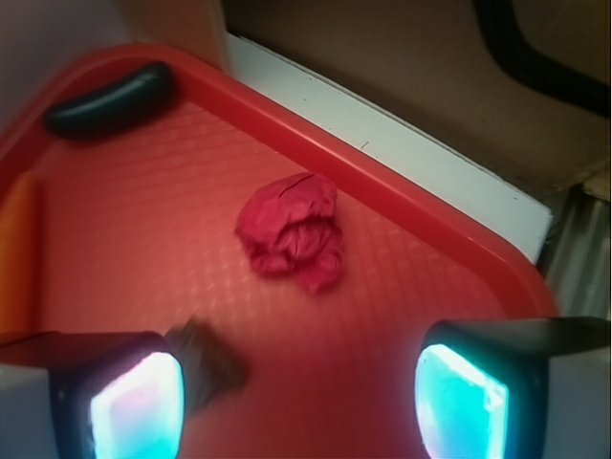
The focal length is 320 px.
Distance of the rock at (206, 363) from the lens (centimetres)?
12.9 cm
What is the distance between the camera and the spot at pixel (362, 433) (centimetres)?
14.0 cm
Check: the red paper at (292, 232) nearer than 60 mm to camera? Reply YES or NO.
NO
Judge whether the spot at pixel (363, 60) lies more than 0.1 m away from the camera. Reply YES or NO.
YES
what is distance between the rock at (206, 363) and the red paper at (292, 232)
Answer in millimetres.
65 mm
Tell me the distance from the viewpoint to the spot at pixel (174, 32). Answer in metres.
0.163 m
